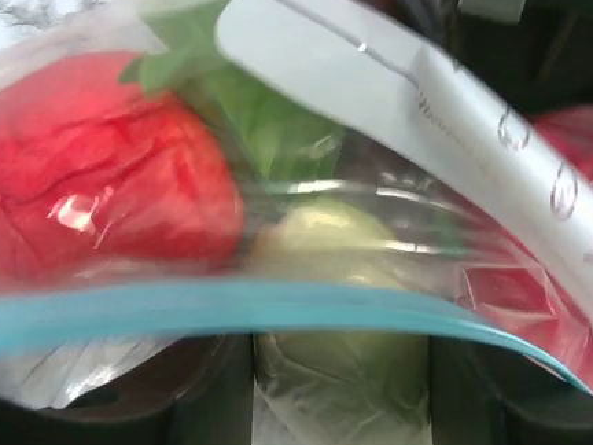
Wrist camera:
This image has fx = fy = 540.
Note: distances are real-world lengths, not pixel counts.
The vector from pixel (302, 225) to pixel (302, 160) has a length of 0.6 inches.
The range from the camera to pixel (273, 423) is 7.1 inches.
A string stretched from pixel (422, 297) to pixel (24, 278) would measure 3.9 inches.
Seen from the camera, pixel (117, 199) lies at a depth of 5.3 inches.
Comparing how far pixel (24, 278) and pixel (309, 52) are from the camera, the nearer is pixel (309, 52).
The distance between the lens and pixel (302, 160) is 5.1 inches.
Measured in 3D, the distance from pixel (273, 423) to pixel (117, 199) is 3.7 inches.
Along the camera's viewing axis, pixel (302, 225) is 5.0 inches out.
